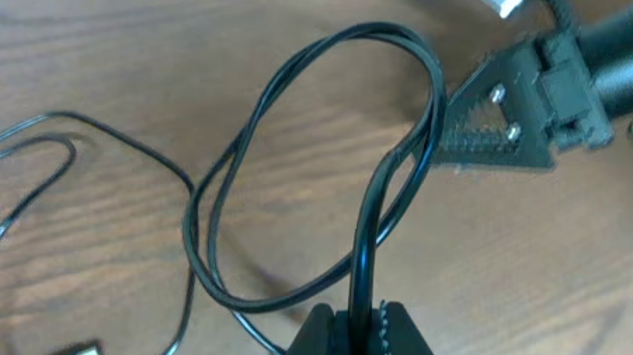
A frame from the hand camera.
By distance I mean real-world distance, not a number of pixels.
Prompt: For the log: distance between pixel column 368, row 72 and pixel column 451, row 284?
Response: Approximately 19.2 centimetres

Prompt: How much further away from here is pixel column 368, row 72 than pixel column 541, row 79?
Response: Approximately 18.1 centimetres

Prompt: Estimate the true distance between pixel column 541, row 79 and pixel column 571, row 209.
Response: Approximately 20.5 centimetres

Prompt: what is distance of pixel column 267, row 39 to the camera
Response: Approximately 39.9 centimetres

